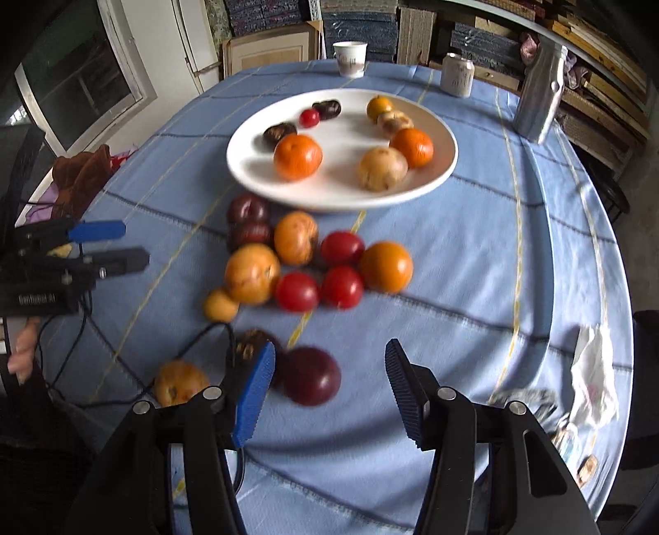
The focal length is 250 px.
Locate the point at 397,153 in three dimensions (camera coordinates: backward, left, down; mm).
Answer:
(-204, -60, -115)

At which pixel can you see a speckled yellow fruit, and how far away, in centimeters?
(181, 382), 13.8 centimeters

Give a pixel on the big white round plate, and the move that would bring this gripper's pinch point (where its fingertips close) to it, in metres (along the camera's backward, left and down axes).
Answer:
(447,158), offset (-0.088, -0.117, -0.161)

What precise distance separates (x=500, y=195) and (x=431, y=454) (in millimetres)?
265

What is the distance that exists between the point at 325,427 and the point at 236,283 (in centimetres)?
11.3

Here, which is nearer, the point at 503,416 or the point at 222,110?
the point at 503,416

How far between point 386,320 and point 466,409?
11.4cm

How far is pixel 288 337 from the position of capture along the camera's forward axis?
0.180 metres

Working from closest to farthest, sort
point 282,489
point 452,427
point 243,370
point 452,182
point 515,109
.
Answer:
point 452,427 → point 243,370 → point 282,489 → point 452,182 → point 515,109

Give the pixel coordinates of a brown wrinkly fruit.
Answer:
[251, 343]

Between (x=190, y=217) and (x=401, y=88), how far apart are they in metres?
0.446

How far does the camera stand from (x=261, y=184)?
9.29 inches

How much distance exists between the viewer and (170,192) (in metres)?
0.281

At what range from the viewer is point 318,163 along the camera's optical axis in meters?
0.225

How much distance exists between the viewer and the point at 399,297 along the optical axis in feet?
0.615

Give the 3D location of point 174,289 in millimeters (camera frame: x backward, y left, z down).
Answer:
(-209, 149, 8)

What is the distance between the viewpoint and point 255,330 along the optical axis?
0.553 feet

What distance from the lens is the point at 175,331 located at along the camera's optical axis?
0.617 ft

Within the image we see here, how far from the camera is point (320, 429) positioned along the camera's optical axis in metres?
0.148

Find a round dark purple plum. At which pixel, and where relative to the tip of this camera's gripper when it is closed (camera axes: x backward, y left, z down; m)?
[311,375], offset (-0.006, 0.012, 0.017)

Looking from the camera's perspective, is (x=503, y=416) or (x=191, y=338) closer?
(x=503, y=416)
